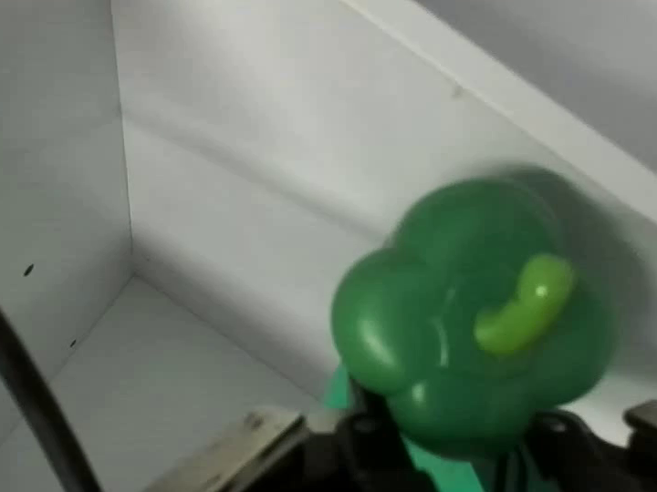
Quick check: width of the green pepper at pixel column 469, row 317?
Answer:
About 41 millimetres.
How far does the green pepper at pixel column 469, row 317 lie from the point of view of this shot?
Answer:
Roughly 119 millimetres.
